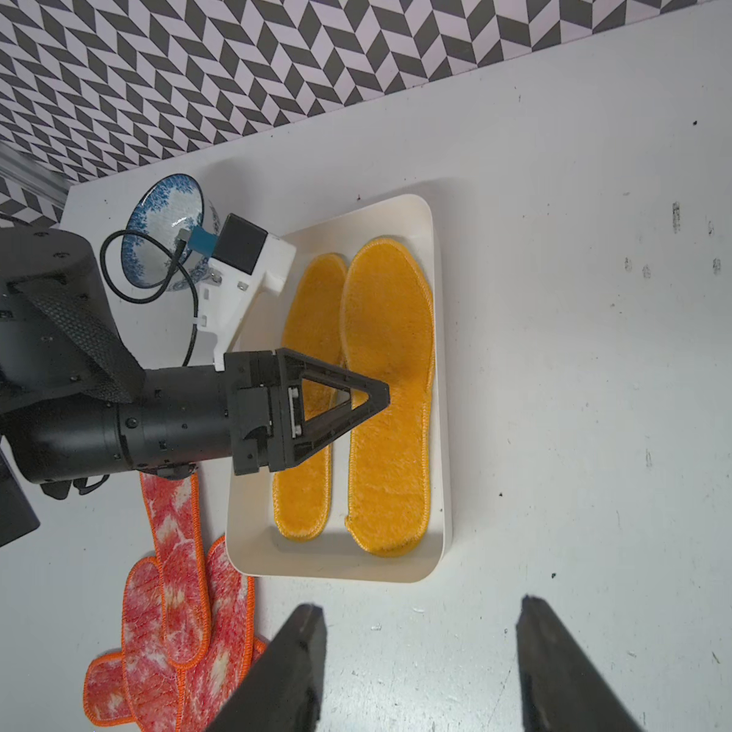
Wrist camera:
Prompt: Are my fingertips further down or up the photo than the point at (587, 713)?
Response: Up.

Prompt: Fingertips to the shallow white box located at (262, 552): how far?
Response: About 27.1 centimetres.

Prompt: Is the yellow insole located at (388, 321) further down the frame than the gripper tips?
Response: No.

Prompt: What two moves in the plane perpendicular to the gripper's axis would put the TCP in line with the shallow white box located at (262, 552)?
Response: Left: 10.5 centimetres and down: 17.8 centimetres.

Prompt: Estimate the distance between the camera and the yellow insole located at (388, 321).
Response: About 33.6 centimetres.

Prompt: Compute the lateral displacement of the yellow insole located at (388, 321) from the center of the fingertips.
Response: Left: 0.2 centimetres.

